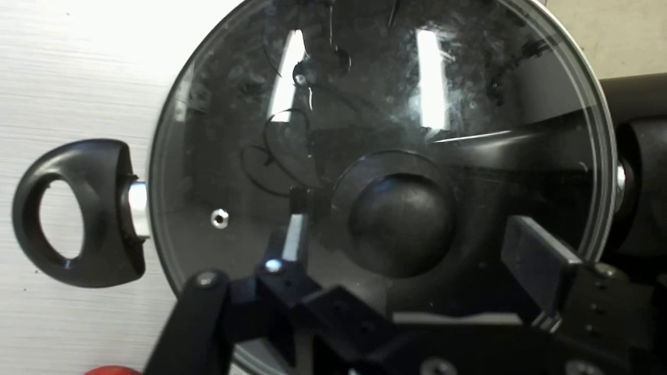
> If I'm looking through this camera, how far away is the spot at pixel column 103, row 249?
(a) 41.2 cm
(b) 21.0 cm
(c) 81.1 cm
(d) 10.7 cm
b
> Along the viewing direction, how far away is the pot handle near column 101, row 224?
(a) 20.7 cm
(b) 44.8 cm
a
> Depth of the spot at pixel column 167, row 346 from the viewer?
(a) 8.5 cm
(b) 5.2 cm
a
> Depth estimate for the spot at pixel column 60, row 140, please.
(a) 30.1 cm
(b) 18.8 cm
a
